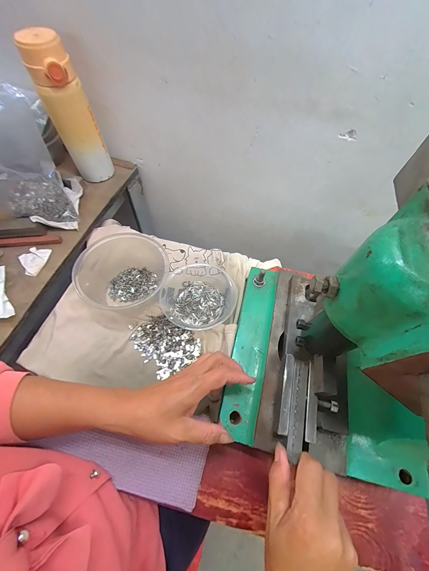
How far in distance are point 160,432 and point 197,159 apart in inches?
21.44

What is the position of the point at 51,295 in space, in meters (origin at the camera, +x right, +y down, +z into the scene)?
(-0.286, 0.016, 0.423)

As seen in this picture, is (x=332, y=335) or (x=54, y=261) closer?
(x=332, y=335)

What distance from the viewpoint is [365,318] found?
16.3cm

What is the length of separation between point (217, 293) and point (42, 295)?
299mm

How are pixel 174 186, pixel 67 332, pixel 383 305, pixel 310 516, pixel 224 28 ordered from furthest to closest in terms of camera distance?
1. pixel 174 186
2. pixel 67 332
3. pixel 224 28
4. pixel 310 516
5. pixel 383 305

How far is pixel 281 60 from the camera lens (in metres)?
0.309

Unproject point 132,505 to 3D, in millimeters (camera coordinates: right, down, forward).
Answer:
(-112, 300, 333)

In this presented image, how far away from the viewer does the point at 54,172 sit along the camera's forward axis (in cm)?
44.8

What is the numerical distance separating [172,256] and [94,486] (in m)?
0.361

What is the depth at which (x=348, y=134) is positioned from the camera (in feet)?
1.173

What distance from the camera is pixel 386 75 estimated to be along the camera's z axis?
0.946ft

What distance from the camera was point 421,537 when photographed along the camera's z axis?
0.991ft

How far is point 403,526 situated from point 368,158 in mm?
515

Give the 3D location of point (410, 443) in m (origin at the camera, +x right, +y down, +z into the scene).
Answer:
(0.233, 0.188, 0.284)

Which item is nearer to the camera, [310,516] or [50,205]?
[310,516]

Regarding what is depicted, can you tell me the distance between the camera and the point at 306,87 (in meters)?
0.327

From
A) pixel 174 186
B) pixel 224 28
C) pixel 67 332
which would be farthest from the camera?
pixel 174 186

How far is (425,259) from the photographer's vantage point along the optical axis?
130 mm

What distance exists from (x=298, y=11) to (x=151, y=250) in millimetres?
386

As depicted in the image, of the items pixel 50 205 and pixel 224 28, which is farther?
pixel 50 205

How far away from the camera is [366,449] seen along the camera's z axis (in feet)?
0.968

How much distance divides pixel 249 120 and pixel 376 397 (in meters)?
0.464
